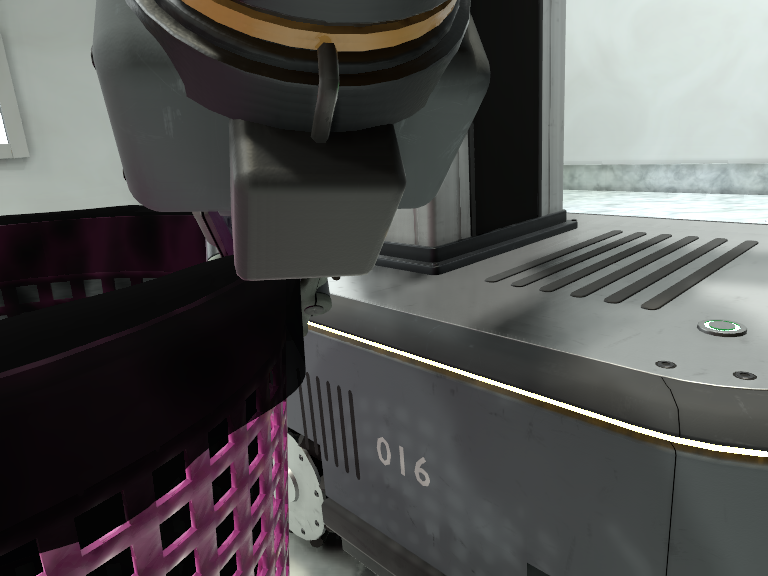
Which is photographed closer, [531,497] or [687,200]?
[531,497]

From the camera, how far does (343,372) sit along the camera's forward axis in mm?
375

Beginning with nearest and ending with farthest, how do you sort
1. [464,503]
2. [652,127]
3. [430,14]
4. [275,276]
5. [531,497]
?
1. [430,14]
2. [275,276]
3. [531,497]
4. [464,503]
5. [652,127]

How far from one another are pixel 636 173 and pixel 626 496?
104.33 inches

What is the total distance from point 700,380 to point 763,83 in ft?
8.213

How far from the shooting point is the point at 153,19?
0.307 feet

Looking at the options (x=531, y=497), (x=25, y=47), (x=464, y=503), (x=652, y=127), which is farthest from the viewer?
(x=652, y=127)

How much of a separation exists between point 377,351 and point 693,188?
252.7cm

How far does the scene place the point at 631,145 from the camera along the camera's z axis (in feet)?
8.483

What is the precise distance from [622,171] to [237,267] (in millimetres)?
2817

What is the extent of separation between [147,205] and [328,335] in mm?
257

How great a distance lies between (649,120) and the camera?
2504 mm

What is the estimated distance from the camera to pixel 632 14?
2451 millimetres

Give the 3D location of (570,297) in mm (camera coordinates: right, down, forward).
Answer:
(117, 6, 350)

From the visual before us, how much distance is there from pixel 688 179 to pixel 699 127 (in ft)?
0.715

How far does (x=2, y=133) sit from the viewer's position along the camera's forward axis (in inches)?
74.85

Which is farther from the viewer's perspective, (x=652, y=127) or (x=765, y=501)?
(x=652, y=127)

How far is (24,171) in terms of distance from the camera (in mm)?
1966

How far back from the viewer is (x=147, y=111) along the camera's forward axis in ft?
0.341

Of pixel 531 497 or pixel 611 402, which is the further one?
pixel 531 497

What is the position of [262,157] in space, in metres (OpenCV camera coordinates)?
(-0.021, -0.023, 0.098)

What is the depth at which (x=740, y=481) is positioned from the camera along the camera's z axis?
8.45 inches

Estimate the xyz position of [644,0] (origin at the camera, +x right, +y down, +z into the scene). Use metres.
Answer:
(1.120, -1.236, 2.404)
